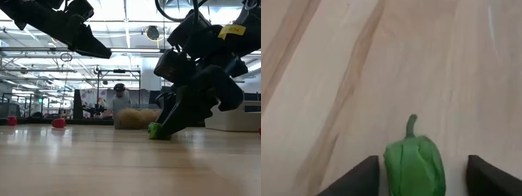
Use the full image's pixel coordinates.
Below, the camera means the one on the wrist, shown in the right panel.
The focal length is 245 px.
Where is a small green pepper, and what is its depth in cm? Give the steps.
Position in the image: (414, 182)
Edges: (387, 176), (443, 169)
Apparent span = sqrt((443 - 387)^2 + (176 - 169)^2) = 56 px
Physical span ≈ 2.2 cm
Depth = focal length * physical span / apparent span = 245 * 2.2 / 56 = 9.6 cm
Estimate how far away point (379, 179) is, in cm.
10.4
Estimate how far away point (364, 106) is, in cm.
12.8
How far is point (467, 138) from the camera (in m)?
0.115
